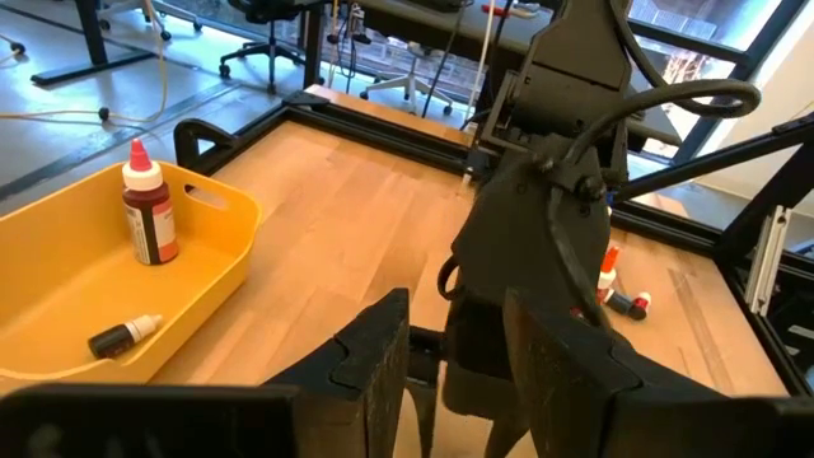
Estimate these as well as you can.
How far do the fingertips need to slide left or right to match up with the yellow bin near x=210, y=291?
16.6 cm to the left

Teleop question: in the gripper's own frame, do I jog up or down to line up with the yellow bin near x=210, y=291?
down

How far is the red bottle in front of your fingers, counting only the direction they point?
23.8 cm

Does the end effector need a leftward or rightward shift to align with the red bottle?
left

